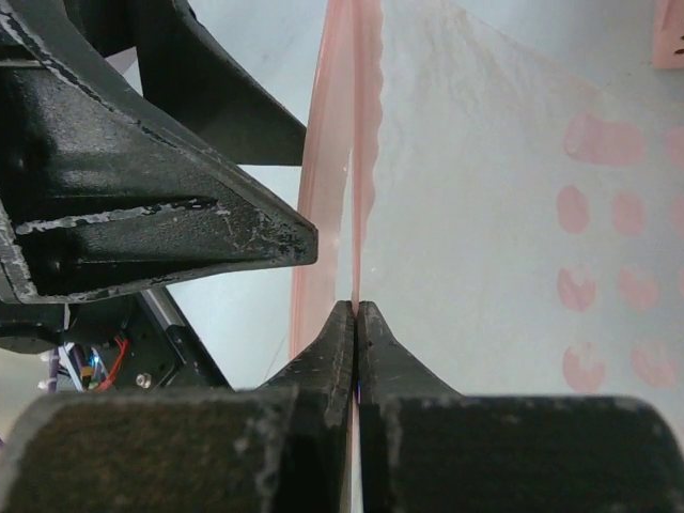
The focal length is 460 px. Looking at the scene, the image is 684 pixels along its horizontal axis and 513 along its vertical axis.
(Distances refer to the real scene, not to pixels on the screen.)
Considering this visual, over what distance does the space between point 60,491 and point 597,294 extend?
1.105 feet

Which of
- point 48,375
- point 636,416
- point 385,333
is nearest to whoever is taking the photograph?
point 636,416

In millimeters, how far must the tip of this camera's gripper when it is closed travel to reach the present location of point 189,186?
63

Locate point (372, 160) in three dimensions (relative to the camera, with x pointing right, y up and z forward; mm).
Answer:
(27, 84, 406)

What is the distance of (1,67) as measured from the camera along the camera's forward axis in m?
0.11

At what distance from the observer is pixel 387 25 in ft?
1.43

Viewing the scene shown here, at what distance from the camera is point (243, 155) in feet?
0.73

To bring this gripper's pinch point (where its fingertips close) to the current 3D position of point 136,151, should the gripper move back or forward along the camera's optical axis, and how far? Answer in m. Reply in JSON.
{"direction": "back", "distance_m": 0.026}

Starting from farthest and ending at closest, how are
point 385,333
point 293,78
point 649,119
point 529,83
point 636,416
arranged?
point 293,78 → point 529,83 → point 649,119 → point 385,333 → point 636,416

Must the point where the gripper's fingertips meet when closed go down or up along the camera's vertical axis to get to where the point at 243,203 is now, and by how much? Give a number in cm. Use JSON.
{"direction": "up", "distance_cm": 3.3}

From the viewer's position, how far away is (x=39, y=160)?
0.12m

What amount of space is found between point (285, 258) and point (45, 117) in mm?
73

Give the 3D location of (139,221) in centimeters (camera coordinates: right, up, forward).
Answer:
(-5.8, 1.0, 13.4)

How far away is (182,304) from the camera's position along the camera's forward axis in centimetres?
45.3

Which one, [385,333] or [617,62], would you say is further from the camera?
[617,62]

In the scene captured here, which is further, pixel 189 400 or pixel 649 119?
pixel 649 119

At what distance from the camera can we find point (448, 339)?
1.117 ft

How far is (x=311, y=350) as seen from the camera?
101 mm

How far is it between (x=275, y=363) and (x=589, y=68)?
1.138 feet

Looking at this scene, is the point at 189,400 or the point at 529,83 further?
the point at 529,83

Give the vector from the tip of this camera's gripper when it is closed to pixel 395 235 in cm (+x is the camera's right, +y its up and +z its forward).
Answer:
(4.0, 3.5, 22.9)

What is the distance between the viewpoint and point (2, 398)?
0.52m

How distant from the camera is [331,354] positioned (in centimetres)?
9.7

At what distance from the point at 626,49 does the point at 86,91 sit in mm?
379

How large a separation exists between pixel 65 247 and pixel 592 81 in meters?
0.37

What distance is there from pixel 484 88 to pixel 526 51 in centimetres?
4.4

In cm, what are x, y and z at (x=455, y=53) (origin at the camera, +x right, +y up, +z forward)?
(10.0, 17.7, 39.8)
